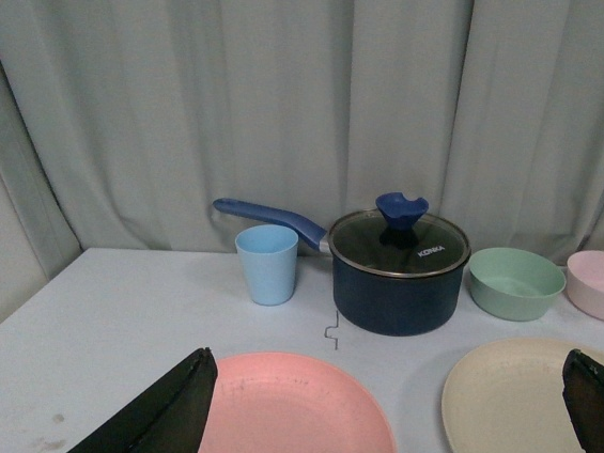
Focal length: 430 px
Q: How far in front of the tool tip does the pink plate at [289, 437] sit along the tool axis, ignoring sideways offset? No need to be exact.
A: 7 in
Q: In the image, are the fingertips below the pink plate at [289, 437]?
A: no
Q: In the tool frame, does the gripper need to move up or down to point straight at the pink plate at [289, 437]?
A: down
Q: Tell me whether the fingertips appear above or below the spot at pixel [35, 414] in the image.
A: above
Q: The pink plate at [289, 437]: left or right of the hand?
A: left
